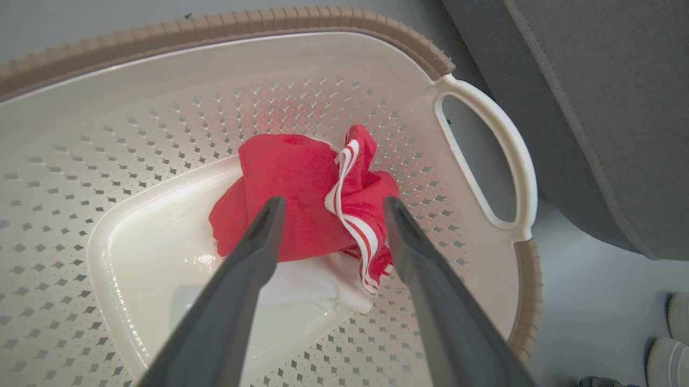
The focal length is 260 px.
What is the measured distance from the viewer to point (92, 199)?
0.617 ft

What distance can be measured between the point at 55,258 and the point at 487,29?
447 mm

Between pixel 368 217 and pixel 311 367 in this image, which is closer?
pixel 368 217

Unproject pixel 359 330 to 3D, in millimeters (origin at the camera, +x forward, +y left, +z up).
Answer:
(217, -13, -121)

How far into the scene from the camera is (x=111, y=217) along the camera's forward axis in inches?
8.33

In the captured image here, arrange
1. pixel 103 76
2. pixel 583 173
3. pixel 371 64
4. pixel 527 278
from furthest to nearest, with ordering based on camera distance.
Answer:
pixel 583 173
pixel 371 64
pixel 527 278
pixel 103 76

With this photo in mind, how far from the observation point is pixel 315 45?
0.166 meters

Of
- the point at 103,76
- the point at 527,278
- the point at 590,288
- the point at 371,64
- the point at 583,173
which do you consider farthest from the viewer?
the point at 590,288

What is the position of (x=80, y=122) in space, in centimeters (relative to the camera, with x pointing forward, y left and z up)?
(13.2, 13.8, 3.3)

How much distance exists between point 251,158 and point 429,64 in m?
0.131

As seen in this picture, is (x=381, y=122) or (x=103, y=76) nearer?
(x=103, y=76)

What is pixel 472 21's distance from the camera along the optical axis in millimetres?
313

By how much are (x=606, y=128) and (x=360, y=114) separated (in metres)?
0.226

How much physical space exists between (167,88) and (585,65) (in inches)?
12.99

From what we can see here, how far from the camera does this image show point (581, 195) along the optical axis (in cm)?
27.9

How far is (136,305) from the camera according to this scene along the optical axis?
0.210m

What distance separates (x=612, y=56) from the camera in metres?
0.208

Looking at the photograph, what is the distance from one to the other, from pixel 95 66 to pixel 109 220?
0.151 meters

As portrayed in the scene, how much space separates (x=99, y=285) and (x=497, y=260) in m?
0.290

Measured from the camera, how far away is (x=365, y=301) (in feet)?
0.763

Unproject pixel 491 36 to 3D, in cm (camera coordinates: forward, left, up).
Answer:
(29.8, -16.9, 17.1)

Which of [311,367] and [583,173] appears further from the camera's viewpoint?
[583,173]

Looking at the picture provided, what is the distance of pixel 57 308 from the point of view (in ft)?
0.515
